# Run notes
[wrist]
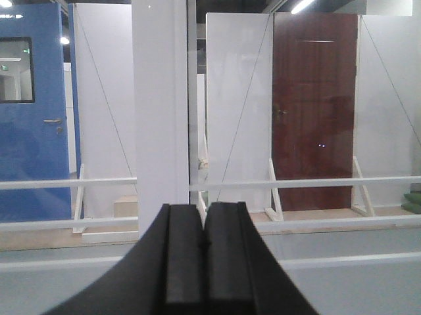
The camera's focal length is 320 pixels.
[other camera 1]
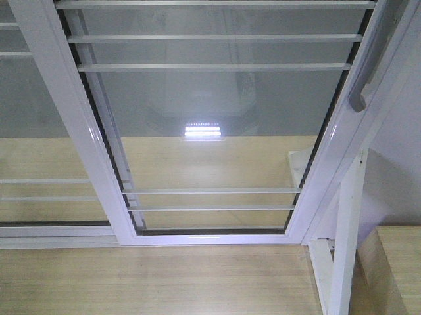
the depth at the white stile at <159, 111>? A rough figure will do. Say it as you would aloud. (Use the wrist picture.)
Forty-seven centimetres.
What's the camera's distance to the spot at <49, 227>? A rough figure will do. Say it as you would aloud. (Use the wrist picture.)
Fifty-one centimetres.
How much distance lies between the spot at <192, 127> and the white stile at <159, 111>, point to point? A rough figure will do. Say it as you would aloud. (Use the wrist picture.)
Seven centimetres.
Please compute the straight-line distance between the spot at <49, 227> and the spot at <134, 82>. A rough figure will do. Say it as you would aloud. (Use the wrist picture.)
Twenty-six centimetres.
